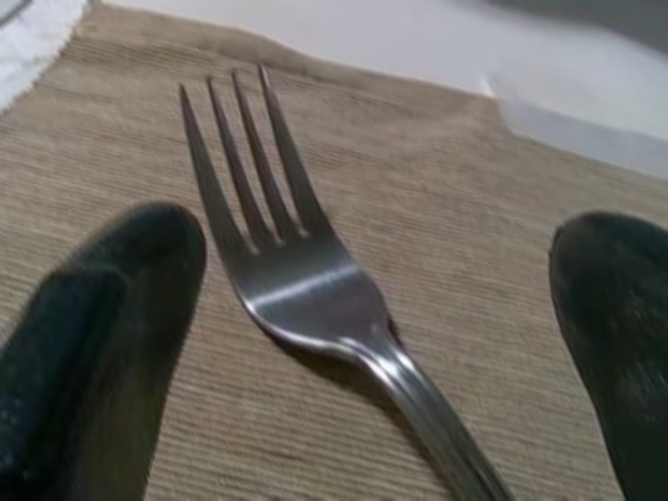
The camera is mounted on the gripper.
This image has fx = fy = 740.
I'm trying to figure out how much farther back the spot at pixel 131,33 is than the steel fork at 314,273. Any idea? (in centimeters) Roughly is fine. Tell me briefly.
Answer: Just about 5 cm.
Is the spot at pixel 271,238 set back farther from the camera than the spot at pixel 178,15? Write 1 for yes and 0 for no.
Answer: 0
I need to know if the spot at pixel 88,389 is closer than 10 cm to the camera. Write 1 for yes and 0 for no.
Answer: 1
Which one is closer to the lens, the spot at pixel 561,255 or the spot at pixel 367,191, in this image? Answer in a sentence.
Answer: The spot at pixel 561,255 is closer to the camera.
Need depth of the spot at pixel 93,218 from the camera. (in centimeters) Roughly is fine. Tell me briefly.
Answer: About 15 cm from the camera.
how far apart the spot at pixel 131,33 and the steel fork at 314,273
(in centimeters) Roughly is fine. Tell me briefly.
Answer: Estimated: 10 cm.
